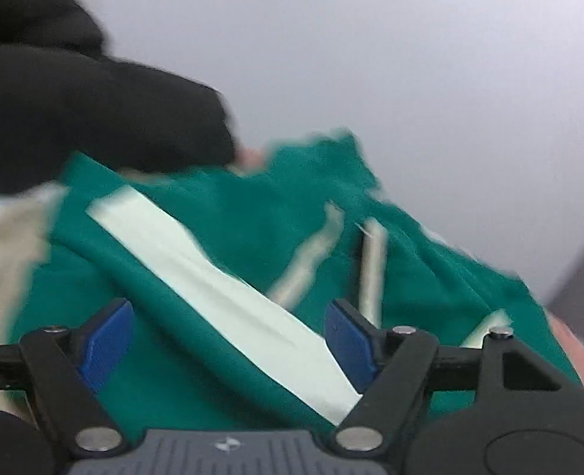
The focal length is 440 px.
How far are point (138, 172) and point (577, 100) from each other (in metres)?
1.659

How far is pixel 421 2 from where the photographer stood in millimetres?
1316

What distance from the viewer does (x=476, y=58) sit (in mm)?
1385

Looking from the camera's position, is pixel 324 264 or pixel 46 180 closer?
pixel 46 180

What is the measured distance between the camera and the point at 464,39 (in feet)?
4.463

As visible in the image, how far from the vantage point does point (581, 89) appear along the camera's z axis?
4.536 ft

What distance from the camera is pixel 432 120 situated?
1502 mm

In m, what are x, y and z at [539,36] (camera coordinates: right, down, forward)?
(0.916, -0.693, 1.318)

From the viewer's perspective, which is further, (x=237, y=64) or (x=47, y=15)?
(x=237, y=64)

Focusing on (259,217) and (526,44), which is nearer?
(259,217)

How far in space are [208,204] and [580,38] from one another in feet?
5.371

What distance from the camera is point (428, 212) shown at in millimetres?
1656

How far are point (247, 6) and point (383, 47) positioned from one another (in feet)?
1.560

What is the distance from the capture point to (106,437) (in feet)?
0.195

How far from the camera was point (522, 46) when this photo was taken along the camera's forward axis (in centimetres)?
134.5

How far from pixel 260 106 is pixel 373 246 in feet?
3.913

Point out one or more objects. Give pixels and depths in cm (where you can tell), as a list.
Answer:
- green hoodie (220,259)
- plain white wall (350,11): 135.2 cm

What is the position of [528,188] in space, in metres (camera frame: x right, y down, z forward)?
(0.932, -0.178, 1.579)
